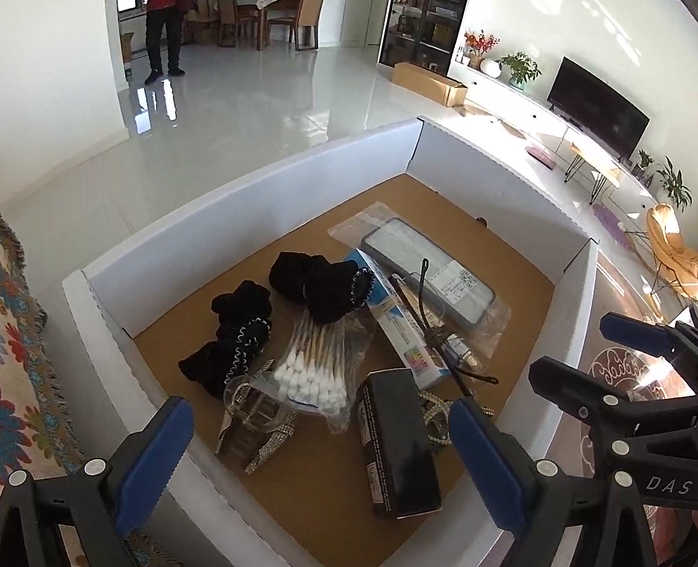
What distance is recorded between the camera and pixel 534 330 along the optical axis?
0.334 metres

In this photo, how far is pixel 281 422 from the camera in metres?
0.194

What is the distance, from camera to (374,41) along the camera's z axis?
3.071 m

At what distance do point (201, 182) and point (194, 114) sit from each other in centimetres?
91.8

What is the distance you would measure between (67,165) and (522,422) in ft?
7.902

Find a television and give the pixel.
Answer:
(597, 106)

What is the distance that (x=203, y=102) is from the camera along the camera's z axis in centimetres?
183.5

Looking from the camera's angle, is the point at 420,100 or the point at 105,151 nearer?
the point at 105,151

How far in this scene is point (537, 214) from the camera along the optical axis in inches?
14.15

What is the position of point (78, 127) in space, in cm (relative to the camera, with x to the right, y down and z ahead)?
(-163.3, -103.7, 123.5)

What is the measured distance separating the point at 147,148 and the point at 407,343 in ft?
6.149

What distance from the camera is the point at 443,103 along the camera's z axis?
2173mm

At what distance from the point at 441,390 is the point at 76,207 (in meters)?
1.728

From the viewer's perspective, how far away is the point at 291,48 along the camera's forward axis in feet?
9.292

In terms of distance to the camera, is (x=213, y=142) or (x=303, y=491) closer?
(x=303, y=491)

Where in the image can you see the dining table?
(273,5)

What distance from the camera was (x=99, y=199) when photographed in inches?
44.92

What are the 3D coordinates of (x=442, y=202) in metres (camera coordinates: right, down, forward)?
(0.138, -0.120, 0.442)

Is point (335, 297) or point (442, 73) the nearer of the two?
point (335, 297)
